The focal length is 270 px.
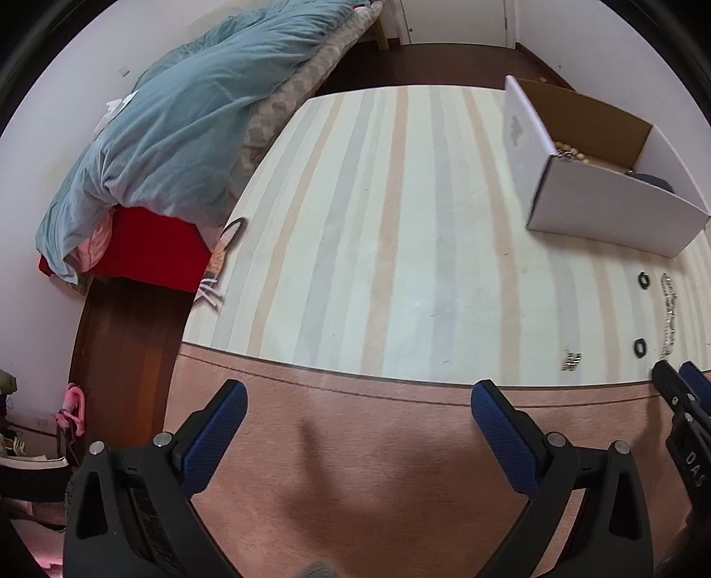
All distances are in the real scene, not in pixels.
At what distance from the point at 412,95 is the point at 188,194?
0.975 feet

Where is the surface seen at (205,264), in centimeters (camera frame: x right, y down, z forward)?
(-26.6, -6.6, 42.4)

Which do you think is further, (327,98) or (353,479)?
(327,98)

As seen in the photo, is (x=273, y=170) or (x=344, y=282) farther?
(x=273, y=170)

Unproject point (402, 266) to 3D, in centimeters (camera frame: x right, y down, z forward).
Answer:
(3.0, -2.4, 17.9)

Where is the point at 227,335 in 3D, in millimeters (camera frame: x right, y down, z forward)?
(-100, 26, 193)

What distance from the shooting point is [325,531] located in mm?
124

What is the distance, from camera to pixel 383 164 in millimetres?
221

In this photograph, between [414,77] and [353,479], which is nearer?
[353,479]

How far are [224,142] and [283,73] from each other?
0.227 m

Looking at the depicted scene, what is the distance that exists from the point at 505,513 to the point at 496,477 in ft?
0.088

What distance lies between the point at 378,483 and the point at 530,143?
0.755 ft

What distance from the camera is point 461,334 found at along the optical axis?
6.02 inches

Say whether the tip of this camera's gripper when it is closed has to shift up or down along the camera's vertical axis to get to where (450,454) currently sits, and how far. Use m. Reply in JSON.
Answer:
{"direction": "down", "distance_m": 0.050}

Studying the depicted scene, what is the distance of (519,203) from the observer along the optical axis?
0.175 metres

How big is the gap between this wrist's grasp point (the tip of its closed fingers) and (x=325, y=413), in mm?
45

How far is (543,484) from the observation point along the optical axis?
0.150 feet

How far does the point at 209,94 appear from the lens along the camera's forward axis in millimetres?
228

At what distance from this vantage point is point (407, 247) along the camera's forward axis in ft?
0.602

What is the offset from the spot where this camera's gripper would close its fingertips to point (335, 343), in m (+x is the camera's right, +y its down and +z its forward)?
(-0.013, -0.009, 0.040)

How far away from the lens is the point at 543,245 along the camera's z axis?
158 millimetres

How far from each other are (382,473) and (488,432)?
0.073m

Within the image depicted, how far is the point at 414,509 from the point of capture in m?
0.120

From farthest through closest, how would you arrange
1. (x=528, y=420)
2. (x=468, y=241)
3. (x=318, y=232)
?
(x=318, y=232) > (x=468, y=241) > (x=528, y=420)

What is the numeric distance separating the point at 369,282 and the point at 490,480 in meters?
0.146

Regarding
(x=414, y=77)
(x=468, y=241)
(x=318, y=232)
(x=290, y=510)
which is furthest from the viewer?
(x=414, y=77)

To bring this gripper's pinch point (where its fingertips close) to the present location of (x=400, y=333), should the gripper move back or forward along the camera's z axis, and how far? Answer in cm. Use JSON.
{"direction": "forward", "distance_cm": 3.2}
